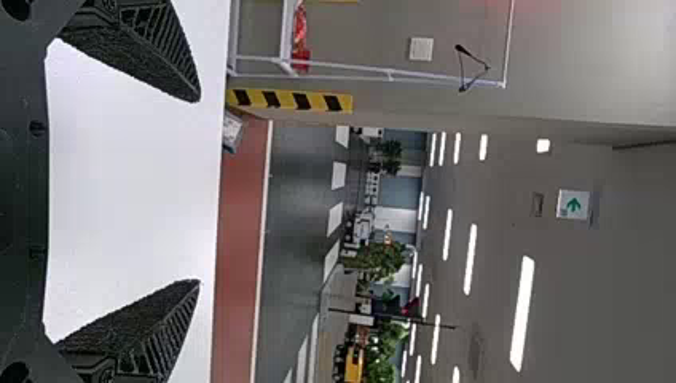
Which is the more faraway one, the point at x=346, y=319 or the point at x=536, y=302?
A. the point at x=346, y=319
B. the point at x=536, y=302
Answer: A. the point at x=346, y=319
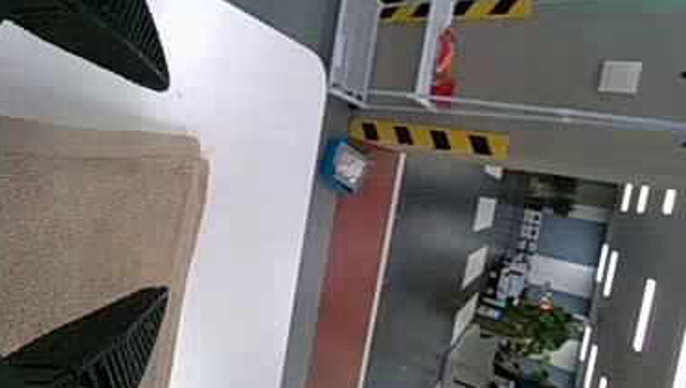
Which is the more faraway one, the point at x=672, y=319 or the point at x=444, y=43?
A. the point at x=444, y=43
B. the point at x=672, y=319
Answer: B. the point at x=672, y=319
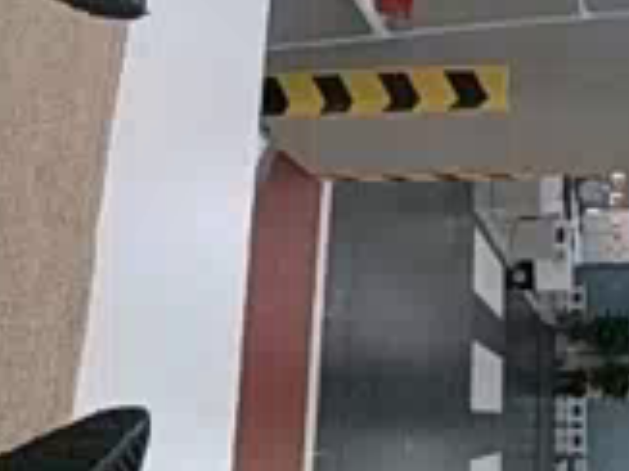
Which is the more faraway one, the point at x=391, y=191 or the point at x=5, y=434?
A. the point at x=5, y=434
B. the point at x=391, y=191
Answer: B. the point at x=391, y=191
